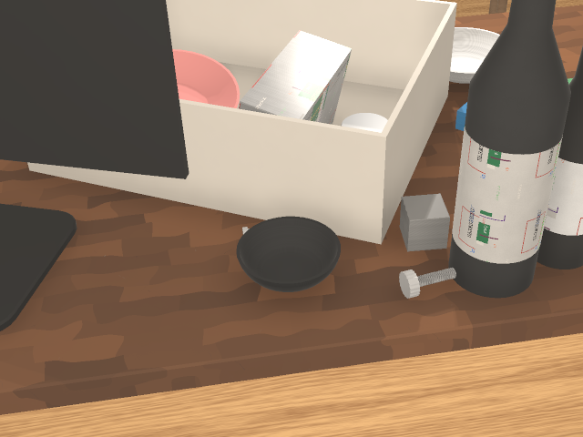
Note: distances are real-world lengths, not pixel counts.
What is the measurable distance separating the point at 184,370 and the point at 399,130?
290 mm

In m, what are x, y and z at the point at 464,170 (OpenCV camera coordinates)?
(0.141, -0.039, 0.656)

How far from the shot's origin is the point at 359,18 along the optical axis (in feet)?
3.149

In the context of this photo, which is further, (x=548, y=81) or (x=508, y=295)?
(x=508, y=295)

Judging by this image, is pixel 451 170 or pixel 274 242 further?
pixel 451 170

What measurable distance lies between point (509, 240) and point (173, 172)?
0.280m

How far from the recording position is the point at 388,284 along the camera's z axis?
0.721m

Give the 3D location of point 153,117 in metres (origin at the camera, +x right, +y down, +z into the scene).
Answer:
(-0.104, -0.076, 0.604)

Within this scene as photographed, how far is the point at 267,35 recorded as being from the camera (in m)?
1.019

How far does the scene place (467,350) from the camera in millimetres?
1616

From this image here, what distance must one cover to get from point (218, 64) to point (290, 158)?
237 mm

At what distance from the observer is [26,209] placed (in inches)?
31.93

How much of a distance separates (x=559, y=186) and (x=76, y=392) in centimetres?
43.6

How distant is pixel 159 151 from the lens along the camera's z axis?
62.2 centimetres

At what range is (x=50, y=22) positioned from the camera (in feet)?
1.879

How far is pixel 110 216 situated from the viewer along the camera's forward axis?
0.815m

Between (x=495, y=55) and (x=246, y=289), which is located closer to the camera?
(x=495, y=55)

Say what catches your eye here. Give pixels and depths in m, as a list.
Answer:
- cube [424, 222]: 0.736 m
- bolt [414, 282]: 0.692 m
